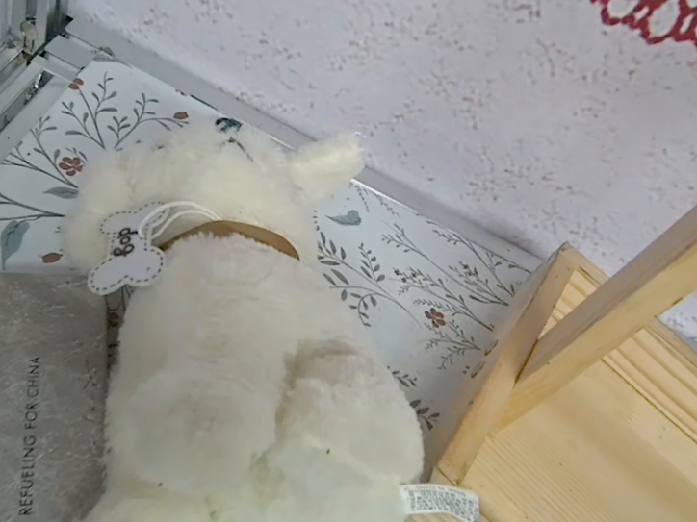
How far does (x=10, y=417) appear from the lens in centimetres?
26.8

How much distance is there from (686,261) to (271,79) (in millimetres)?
370

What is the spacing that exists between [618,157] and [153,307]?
384 millimetres

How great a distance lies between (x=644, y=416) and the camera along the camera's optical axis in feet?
1.478

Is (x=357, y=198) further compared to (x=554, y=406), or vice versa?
(x=357, y=198)

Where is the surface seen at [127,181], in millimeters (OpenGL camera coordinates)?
(-108, 37, -308)

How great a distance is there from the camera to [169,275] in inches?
9.99

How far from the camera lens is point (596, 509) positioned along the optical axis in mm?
406

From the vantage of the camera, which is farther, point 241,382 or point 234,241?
point 234,241

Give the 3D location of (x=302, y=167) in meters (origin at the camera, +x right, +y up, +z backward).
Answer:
(-0.029, 0.053, -0.384)

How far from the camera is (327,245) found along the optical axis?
45.2 cm

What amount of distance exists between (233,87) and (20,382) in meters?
0.311

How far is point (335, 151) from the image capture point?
388mm

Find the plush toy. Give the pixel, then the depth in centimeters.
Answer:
(246, 388), 22.8 centimeters

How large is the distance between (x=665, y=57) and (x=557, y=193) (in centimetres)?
12.6

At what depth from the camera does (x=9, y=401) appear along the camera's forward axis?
27.1cm

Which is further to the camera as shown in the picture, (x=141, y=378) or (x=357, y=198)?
(x=357, y=198)

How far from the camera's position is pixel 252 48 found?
1.649 feet
